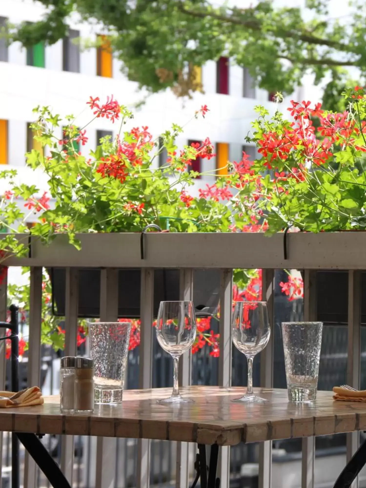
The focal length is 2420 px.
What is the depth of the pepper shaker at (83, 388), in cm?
420.9
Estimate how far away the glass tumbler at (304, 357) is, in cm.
434.1
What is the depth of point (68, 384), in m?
4.214
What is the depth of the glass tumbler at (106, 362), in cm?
432.5
